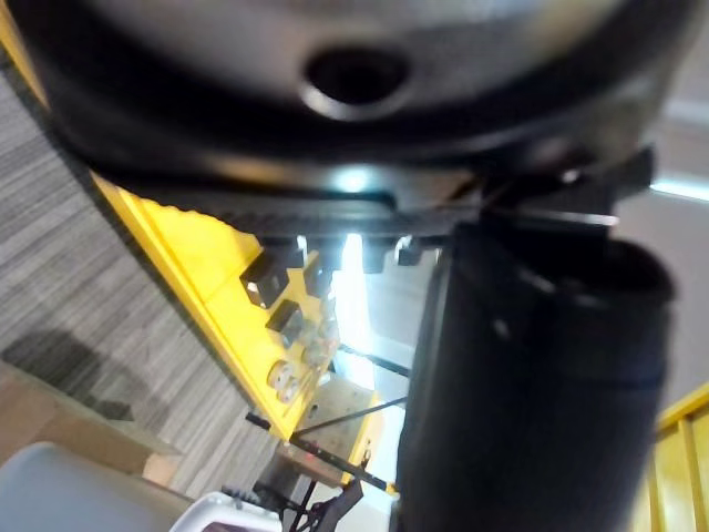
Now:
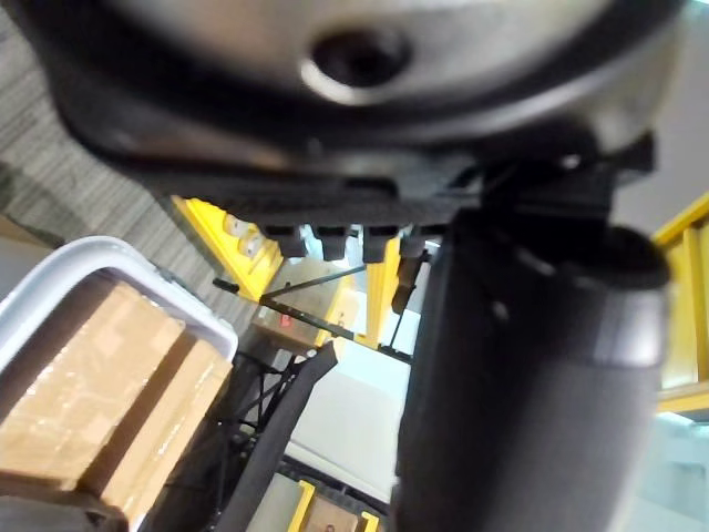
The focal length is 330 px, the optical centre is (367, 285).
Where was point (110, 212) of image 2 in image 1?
[171, 373]
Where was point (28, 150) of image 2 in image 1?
[118, 338]
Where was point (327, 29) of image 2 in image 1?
moved
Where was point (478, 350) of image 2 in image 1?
on the gripper
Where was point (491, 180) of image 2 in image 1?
on the gripper
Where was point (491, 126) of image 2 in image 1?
moved
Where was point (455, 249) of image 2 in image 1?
on the gripper
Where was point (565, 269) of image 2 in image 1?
on the gripper
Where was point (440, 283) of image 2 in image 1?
on the gripper
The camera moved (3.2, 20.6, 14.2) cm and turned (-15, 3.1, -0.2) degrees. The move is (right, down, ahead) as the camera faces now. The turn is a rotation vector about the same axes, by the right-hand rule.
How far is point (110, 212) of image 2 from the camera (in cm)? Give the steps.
In image 1: (171, 373)
Lens distortion: small
With the camera's turn undone = (171, 373) rotated by (15, -3.1, 0.2) degrees = (153, 285)
Disparity in y = 285 - 212 = 73 px
Pixels from centre = 285 - 285 = 0 px
Depth = (focal length * move down - pixels from centre * move ahead) / disparity = (330 * 20.6 - 0 * 14.2) / 73 = (6798 - 0) / 73 = 6798 / 73 = 93.1 cm
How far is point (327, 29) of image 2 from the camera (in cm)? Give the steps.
In image 1: it moved, so can't triangulate
Estimated depth ~ 3.5 cm
